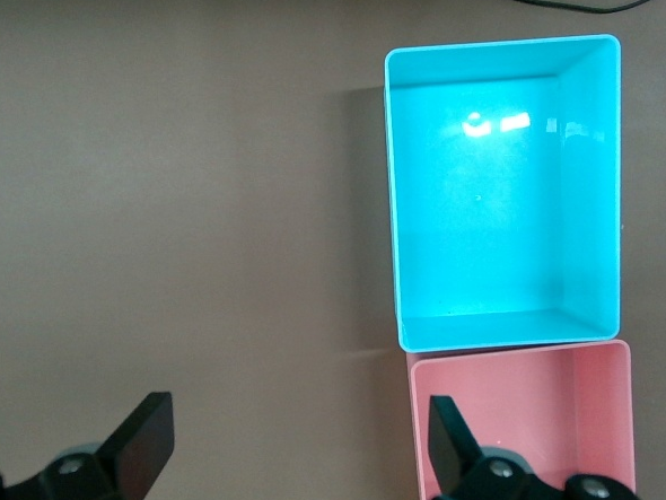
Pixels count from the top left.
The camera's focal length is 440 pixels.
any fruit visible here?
No, none visible
Is the surface at (216,246) more in the foreground than the blue bin at (393,200)?
No
Range to the pink bin at (602,365)? Answer in cm. Round it.
52 cm
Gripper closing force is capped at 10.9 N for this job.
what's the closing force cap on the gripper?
The gripper closing force is capped at 10.9 N.
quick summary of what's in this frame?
A bright blue bin and a pink bin sit next to each other on a plain grey-brown surface, with black gripper fingers at the bottom edge.
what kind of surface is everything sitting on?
Plain grey-brown flat surface
